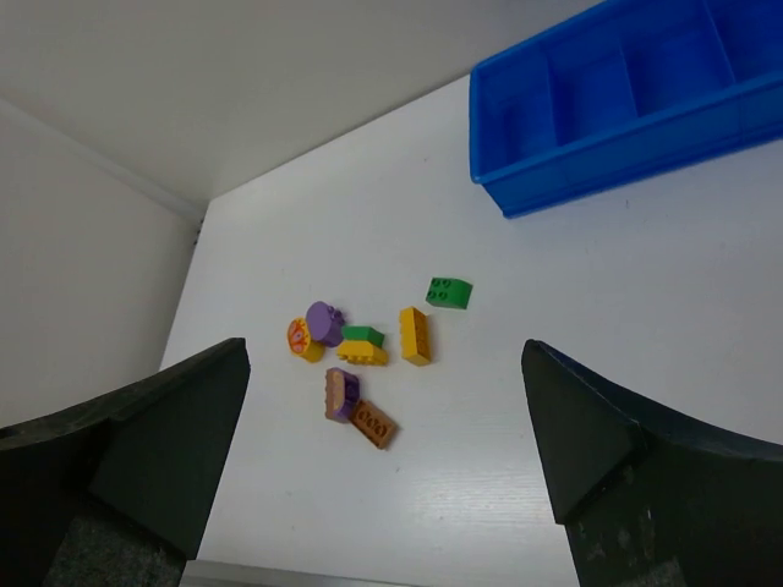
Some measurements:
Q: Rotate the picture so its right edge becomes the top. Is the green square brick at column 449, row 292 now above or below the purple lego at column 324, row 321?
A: Above
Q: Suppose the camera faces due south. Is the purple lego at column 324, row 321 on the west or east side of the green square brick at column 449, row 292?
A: East
